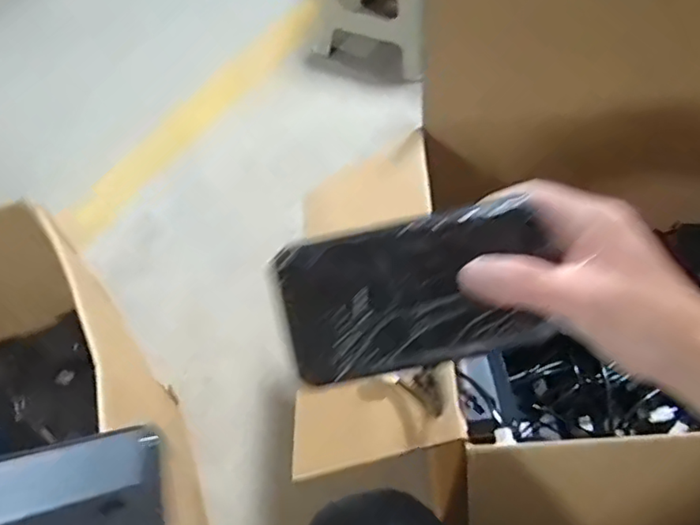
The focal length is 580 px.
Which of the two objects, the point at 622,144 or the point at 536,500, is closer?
the point at 536,500

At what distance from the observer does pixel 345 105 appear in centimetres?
137.8

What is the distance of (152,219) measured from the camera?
1.174m

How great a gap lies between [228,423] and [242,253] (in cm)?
38.4

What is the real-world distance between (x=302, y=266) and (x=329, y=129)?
3.277 ft

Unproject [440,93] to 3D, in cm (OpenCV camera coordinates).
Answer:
(12.8, -24.1, 82.7)

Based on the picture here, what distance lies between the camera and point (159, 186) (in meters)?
1.171

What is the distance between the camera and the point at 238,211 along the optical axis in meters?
1.214

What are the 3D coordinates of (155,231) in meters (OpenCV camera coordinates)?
(-0.404, -0.065, 1.179)

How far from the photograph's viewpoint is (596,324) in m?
0.326

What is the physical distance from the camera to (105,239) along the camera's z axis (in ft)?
3.720

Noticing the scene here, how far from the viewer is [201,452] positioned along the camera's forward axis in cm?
91.6

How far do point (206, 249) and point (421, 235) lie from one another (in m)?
0.926

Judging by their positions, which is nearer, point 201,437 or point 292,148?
point 201,437

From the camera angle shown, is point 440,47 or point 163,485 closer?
point 163,485

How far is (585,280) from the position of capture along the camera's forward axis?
12.58 inches

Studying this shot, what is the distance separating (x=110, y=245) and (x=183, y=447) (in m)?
0.453

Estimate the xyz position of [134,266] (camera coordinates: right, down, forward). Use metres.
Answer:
(-0.440, 0.007, 1.159)

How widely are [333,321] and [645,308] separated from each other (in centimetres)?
17.0

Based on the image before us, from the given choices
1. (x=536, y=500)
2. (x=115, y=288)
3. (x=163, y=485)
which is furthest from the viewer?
(x=115, y=288)

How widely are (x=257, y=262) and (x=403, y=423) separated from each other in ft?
2.398

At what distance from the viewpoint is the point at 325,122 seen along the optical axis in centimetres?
129.6

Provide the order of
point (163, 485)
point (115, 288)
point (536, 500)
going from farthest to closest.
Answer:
point (115, 288) → point (536, 500) → point (163, 485)
